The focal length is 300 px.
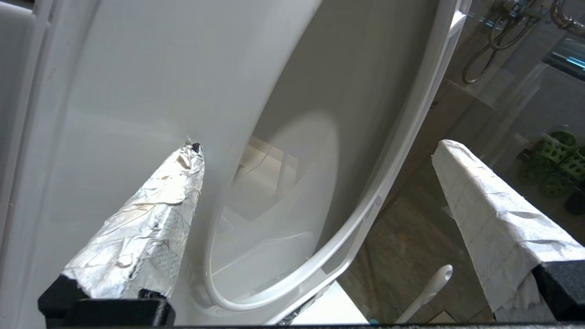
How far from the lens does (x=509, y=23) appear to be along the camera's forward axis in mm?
901

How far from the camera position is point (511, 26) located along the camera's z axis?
35.67 inches

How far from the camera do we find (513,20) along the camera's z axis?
35.36 inches

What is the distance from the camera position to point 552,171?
45.48 inches

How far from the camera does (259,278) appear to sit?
27.8cm
